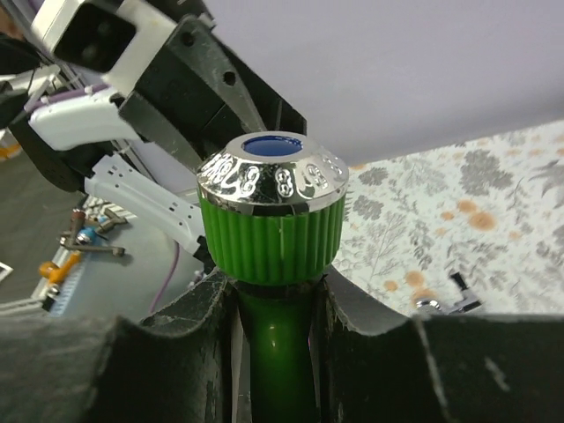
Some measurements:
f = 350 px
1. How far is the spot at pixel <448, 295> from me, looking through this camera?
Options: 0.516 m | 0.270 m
0.516 m
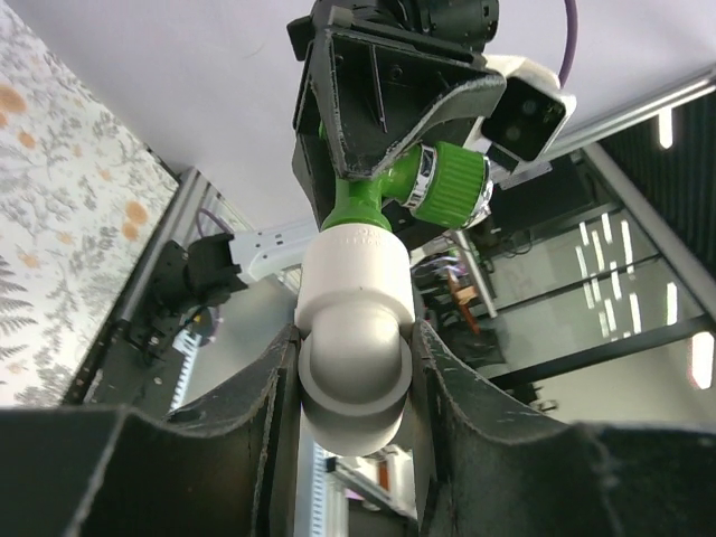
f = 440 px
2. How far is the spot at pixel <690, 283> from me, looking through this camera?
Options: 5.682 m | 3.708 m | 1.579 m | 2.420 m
3.708 m
